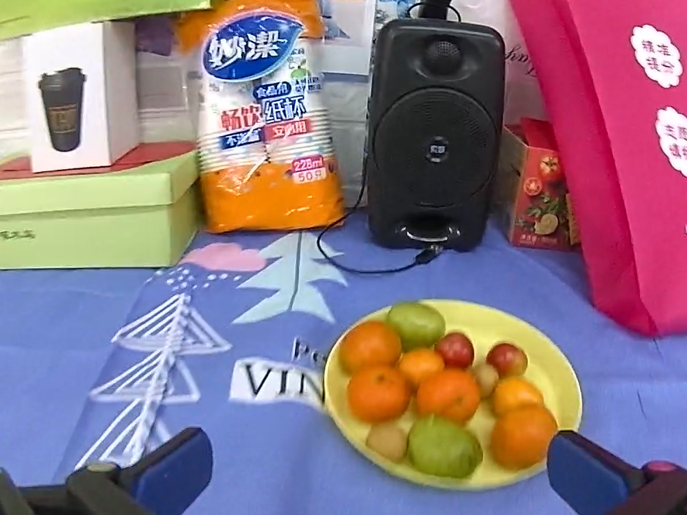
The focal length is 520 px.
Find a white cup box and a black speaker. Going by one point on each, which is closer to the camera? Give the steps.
White cup box: at (81, 99), depth: about 41.7 cm
Black speaker: at (436, 125), depth: about 46.0 cm
Compare the depths: 41.7 < 46.0
Closer to the camera: white cup box
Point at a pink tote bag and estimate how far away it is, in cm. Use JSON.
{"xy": [666, 125], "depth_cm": 43.4}
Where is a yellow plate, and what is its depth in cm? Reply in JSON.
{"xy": [536, 339], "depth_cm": 39.9}
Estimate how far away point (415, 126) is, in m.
0.460
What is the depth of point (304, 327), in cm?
40.1
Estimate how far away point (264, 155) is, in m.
0.495
